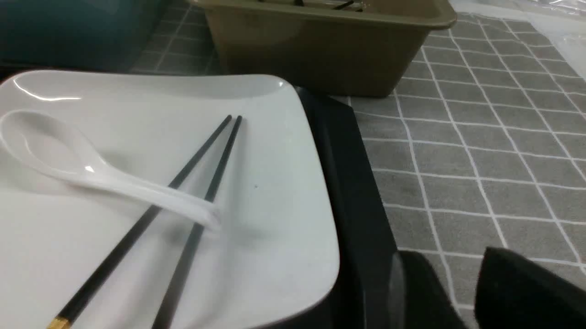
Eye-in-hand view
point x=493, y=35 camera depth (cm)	54.8
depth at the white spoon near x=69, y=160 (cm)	29.4
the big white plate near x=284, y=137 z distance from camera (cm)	32.9
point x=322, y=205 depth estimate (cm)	27.4
